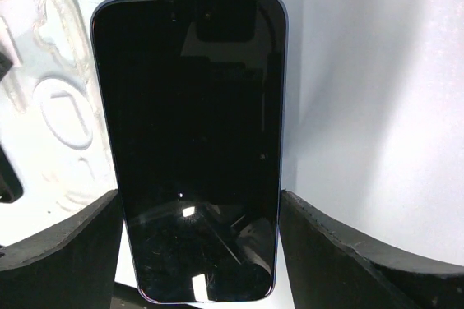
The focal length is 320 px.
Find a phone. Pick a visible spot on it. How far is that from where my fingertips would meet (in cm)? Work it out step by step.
Where the fingertips would meet: at (198, 190), depth ≈ 14.9 cm
Phone: at (190, 62), depth ≈ 12.1 cm
Forward = object depth - fingertip depth = 12.1 - 14.9 = -2.8 cm
Right of the fingertips ≈ -0.3 cm
Down from the fingertips ≈ -5.1 cm
Distance = √(forward² + right² + down²) = √((-2.8)² + (-0.3)² + (-5.1)²) = 5.8 cm
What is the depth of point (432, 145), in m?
0.131
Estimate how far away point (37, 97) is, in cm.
21.8
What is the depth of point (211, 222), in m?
0.145
